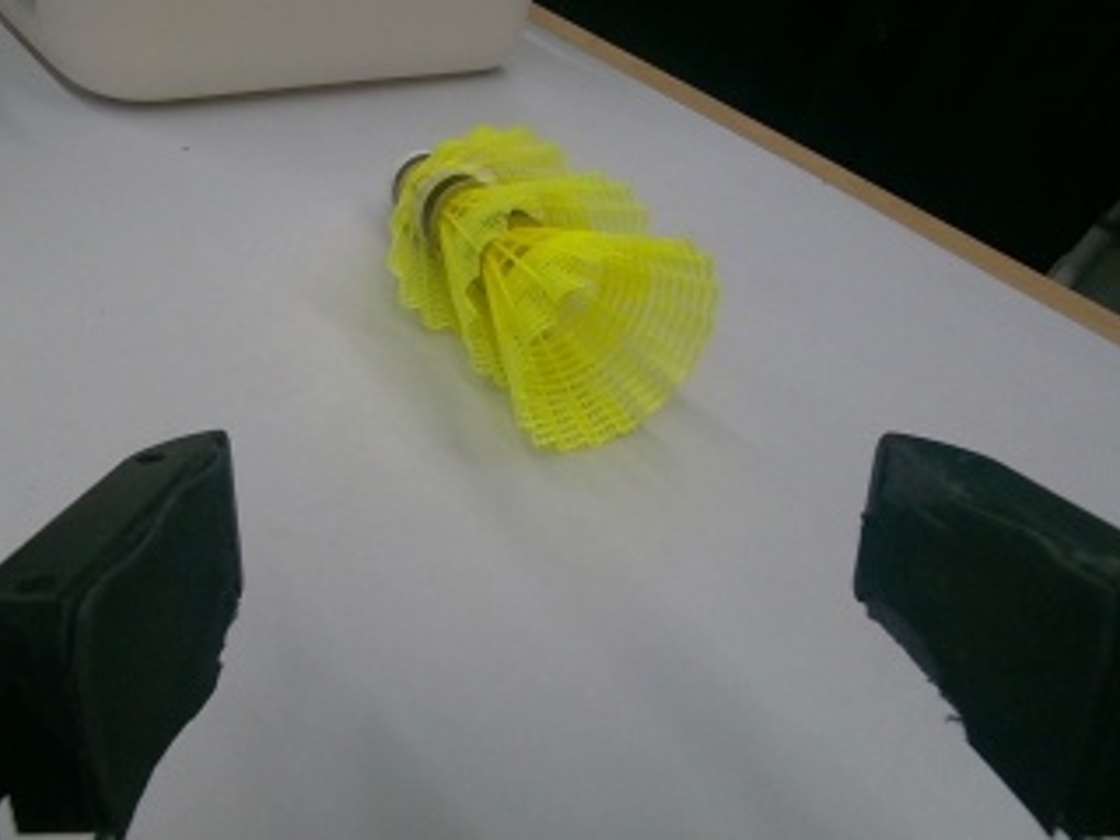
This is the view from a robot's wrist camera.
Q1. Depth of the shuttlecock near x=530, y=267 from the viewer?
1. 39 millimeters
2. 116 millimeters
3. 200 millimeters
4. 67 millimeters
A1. 3

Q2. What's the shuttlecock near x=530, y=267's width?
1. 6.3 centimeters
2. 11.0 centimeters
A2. 1

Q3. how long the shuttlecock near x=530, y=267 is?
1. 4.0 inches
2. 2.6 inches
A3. 1

